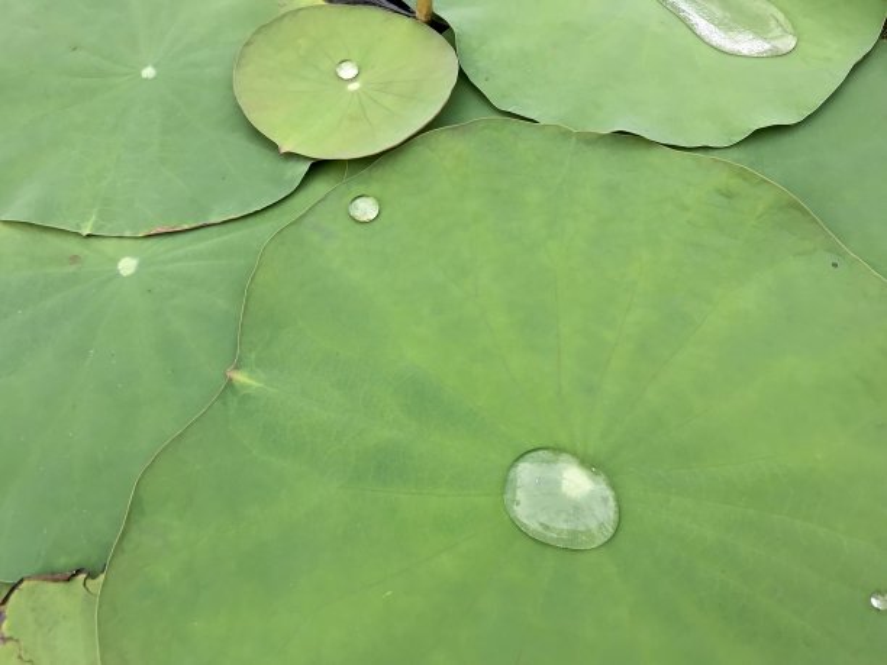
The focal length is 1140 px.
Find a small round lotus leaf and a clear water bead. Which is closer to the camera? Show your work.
Small round lotus leaf: pixel (342, 78), depth ≈ 62.7 cm
Clear water bead: pixel (561, 500), depth ≈ 51.3 cm
Depths: 51.3 < 62.7
Answer: clear water bead
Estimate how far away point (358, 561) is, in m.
0.51
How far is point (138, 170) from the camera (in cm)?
61.6
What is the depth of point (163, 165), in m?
0.62
